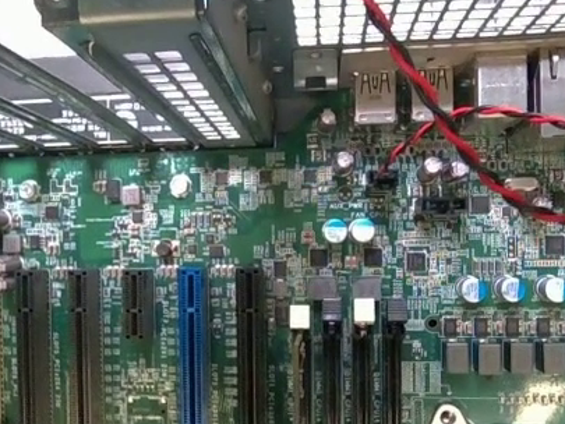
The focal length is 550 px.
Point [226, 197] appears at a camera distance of 20.0 centimetres.
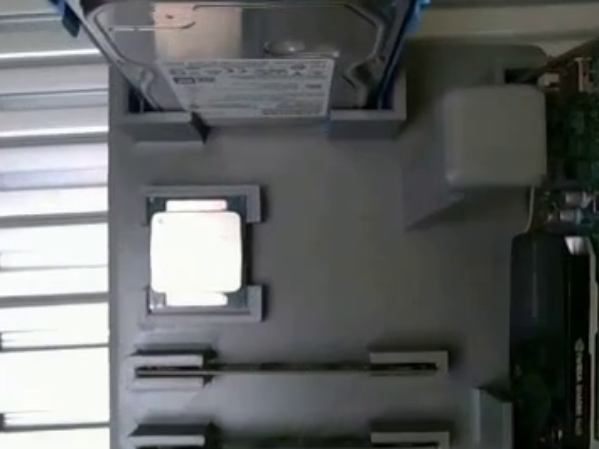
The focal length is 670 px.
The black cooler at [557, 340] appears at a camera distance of 25.1 centimetres.
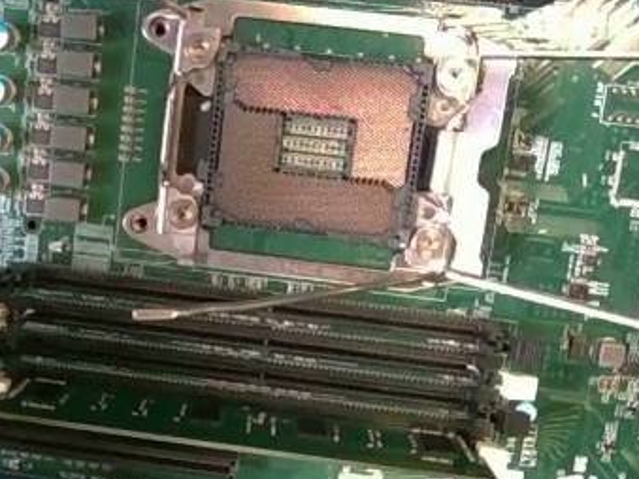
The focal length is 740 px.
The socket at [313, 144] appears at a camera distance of 21.3 centimetres.
